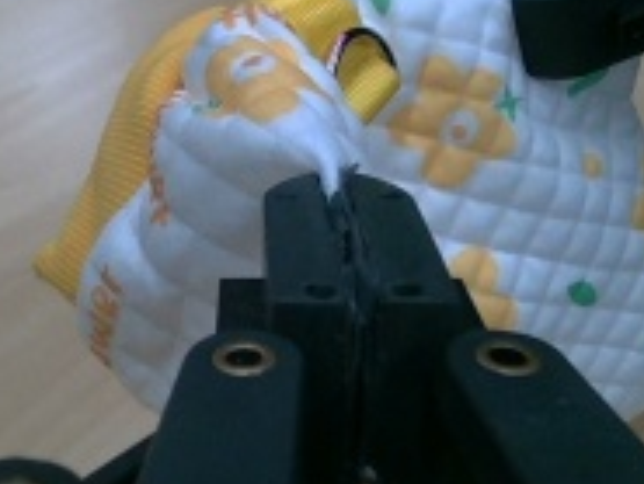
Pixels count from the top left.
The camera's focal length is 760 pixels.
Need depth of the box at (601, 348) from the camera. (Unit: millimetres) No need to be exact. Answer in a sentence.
I can't spot any box.
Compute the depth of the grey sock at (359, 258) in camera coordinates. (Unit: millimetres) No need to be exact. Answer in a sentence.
I'd need a view that shows the grey sock, and this one doesn't.
